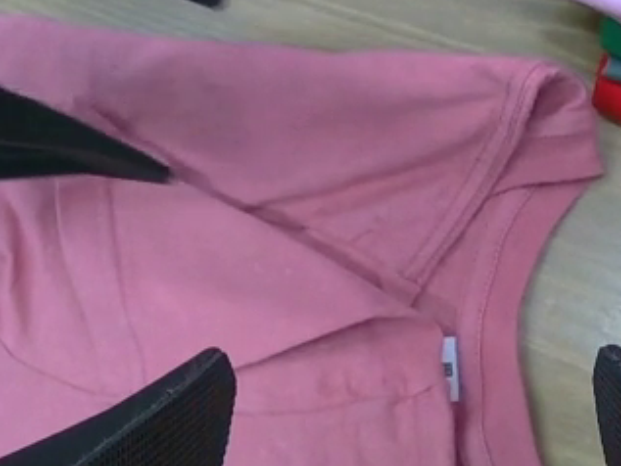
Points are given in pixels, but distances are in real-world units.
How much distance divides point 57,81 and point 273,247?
14.3 centimetres

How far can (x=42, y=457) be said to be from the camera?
9.9 cm

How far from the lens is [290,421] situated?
0.306 metres

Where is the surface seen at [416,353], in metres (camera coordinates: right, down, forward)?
(0.041, 0.047, 0.294)

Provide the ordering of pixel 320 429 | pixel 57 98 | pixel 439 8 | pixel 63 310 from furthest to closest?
pixel 57 98 > pixel 63 310 > pixel 439 8 > pixel 320 429

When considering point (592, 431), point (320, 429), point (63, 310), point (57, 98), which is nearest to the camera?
point (592, 431)

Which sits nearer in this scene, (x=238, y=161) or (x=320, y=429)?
(x=320, y=429)

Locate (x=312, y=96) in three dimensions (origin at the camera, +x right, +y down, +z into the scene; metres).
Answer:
(0.002, -0.055, 0.321)

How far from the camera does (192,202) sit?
336mm

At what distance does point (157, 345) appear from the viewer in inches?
13.07

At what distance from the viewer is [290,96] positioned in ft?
1.064

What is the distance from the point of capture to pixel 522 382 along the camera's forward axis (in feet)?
0.923

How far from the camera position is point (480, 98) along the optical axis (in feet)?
0.962

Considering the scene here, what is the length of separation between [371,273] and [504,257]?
2.09 inches

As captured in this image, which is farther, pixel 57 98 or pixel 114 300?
pixel 57 98

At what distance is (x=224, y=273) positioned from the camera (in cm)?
32.5

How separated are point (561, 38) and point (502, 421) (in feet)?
0.511

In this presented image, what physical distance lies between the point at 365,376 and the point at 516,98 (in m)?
0.121

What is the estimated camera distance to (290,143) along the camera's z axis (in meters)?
0.320

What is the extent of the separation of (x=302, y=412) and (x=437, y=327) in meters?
0.063

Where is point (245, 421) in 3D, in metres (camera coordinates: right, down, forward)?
(-0.025, 0.076, 0.313)

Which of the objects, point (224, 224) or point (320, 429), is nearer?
point (320, 429)

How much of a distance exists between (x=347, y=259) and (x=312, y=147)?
0.047 m
